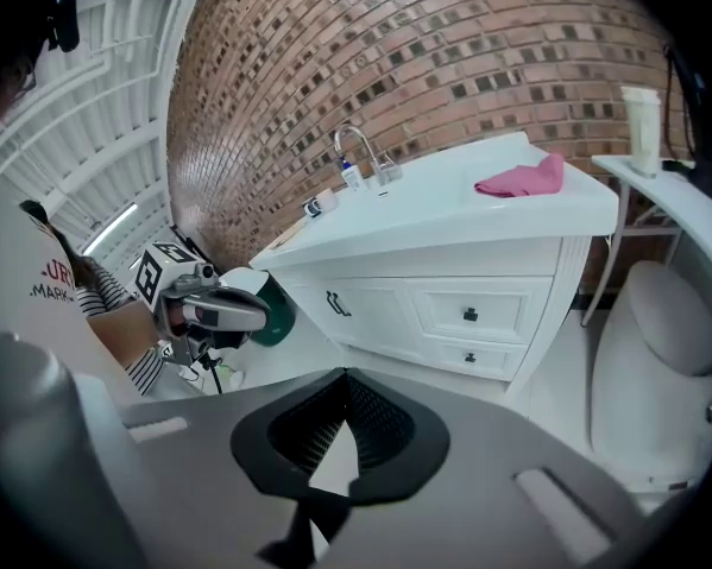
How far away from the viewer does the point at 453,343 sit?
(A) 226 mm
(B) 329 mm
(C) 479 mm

C

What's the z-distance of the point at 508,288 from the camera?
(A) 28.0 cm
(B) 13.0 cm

A

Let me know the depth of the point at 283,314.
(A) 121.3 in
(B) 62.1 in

B

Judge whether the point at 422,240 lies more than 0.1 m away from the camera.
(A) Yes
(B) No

A

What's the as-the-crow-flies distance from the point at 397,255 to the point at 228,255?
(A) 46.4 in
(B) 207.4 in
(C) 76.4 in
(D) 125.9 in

D

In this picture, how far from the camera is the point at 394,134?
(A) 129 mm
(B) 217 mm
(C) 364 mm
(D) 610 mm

D

